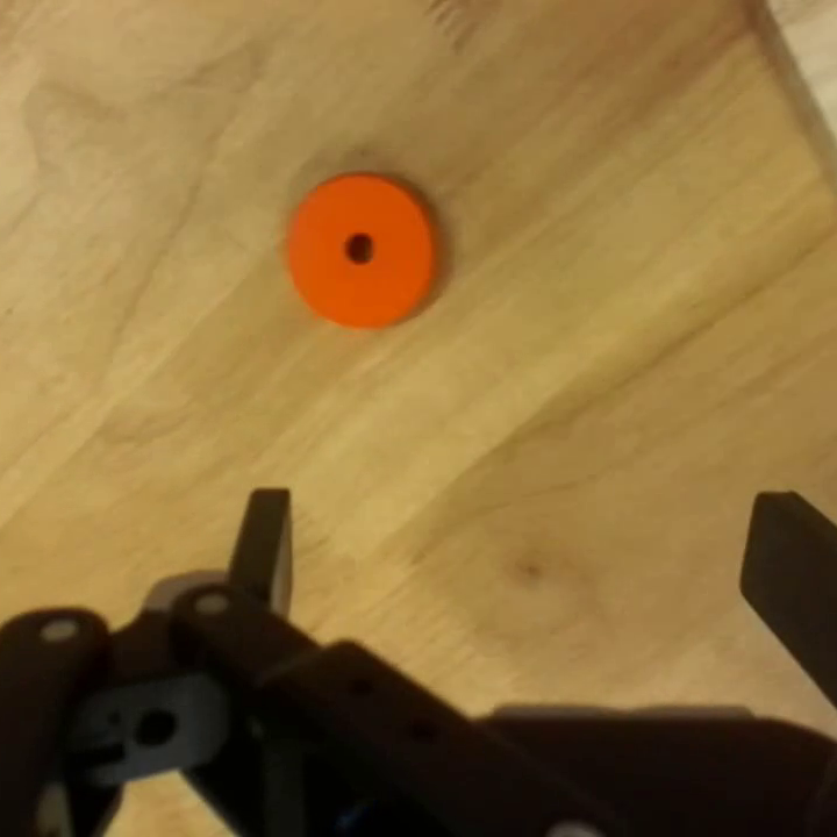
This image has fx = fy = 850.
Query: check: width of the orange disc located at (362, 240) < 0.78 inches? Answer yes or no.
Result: no
